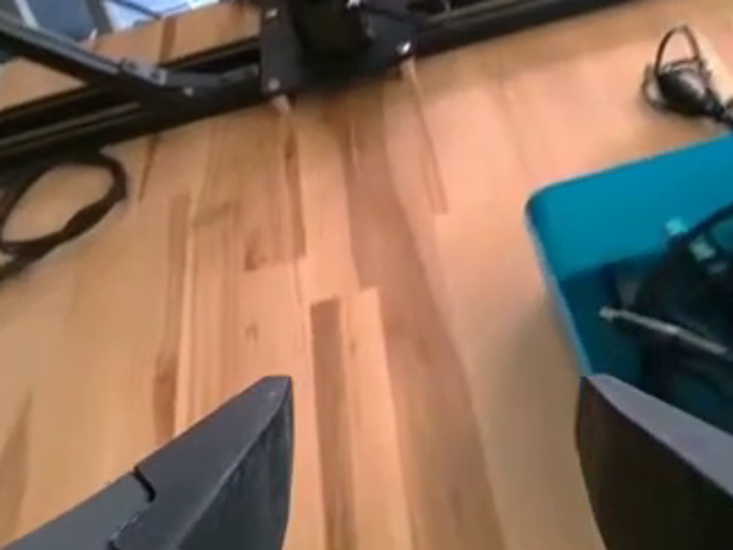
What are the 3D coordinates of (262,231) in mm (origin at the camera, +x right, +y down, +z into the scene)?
(-74, -32, 527)

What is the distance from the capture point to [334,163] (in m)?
0.552

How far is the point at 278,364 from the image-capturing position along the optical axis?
1.481 ft

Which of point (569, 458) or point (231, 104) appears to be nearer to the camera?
point (569, 458)

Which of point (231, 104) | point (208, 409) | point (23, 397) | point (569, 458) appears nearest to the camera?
point (569, 458)

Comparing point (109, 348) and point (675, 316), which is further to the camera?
point (109, 348)

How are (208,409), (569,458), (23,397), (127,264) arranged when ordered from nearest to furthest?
(569,458), (208,409), (23,397), (127,264)

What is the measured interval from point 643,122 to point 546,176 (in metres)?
0.080

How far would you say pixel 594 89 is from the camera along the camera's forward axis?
1.747ft

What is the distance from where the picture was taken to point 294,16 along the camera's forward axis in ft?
1.899

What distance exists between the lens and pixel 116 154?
24.71 inches

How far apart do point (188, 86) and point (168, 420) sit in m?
0.299

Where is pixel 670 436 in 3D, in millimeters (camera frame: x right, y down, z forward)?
(35, 18, 82)

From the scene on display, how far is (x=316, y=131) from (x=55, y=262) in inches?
8.87

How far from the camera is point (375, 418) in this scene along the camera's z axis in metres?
0.411

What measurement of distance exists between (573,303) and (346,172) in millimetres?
204

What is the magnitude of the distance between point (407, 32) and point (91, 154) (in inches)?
11.32

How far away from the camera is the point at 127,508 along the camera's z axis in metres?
0.067

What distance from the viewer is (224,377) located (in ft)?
1.495

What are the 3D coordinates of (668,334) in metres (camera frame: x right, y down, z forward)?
(0.143, 0.028, 0.342)

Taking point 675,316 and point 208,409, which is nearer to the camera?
point 675,316

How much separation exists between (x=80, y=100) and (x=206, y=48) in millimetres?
123

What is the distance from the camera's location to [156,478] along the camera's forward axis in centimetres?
7.2
